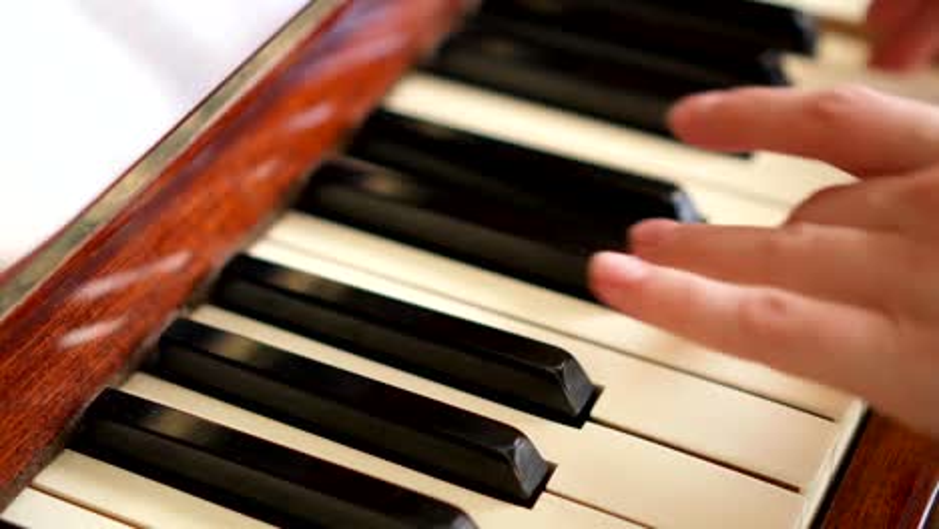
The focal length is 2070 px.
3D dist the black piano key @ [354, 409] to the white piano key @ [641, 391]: 6.4 cm
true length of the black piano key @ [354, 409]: 8.7 cm
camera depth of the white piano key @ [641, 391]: 45.8 cm
